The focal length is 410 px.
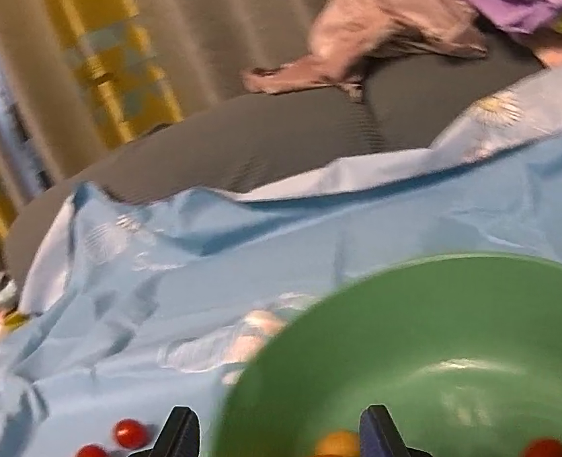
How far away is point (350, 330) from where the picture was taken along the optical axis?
23.9 centimetres

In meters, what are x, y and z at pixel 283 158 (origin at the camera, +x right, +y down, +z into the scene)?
(0.003, -0.102, 0.597)

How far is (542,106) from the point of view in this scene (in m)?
0.423

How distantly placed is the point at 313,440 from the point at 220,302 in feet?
0.829

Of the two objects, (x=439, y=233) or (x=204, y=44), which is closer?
(x=439, y=233)

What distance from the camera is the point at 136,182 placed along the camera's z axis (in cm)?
64.1

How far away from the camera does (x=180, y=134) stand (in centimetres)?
66.8

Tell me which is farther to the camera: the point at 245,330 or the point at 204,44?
the point at 204,44

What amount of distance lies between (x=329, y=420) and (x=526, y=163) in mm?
352

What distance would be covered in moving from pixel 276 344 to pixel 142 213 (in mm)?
433

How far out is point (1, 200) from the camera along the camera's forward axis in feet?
3.677

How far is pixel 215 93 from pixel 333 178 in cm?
58.6

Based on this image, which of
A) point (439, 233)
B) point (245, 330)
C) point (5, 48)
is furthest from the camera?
point (5, 48)

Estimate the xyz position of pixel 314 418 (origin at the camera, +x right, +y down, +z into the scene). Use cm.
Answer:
(2.0, 11.2, 22.7)

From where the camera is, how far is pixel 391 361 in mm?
242

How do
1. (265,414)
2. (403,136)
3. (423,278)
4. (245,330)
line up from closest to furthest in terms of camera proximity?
(265,414) < (423,278) < (245,330) < (403,136)

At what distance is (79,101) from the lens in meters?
1.069

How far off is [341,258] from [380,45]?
1.123 ft

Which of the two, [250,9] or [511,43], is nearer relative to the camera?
[511,43]

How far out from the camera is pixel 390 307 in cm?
23.9

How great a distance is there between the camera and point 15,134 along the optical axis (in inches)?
43.23

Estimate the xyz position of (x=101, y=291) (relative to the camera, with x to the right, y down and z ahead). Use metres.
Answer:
(-0.279, 0.089, 0.598)

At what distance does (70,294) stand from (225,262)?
29.0 cm
